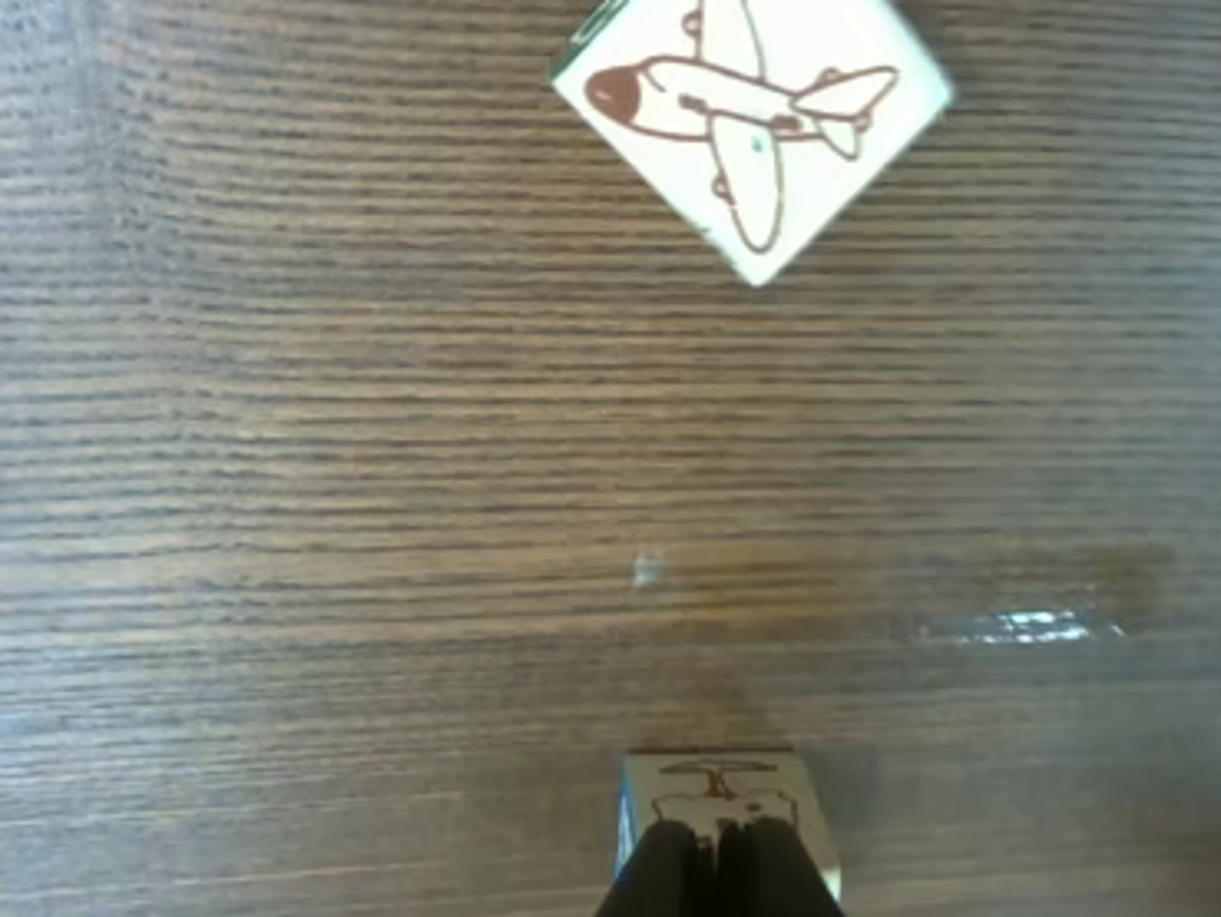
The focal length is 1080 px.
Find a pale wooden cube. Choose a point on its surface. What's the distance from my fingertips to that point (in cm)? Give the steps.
Where the fingertips would meet: pixel (716, 877), depth ≈ 9.5 cm
Pale wooden cube: pixel (699, 789), depth ≈ 17.5 cm
Forward = object depth − fingertip depth = 17.5 − 9.5 = 8.0 cm
Right of the fingertips ≈ -0.4 cm
Down from the fingertips ≈ 1.4 cm
Distance = √(forward² + right² + down²) = √(8.0² + (-0.4)² + 1.4²) = 8.1 cm
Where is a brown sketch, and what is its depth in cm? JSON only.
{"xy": [683, 97], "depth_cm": 10.8}
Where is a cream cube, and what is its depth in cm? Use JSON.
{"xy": [749, 74], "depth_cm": 10.8}
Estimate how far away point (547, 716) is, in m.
0.17
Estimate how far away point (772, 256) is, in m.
0.12
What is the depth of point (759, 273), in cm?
11.8
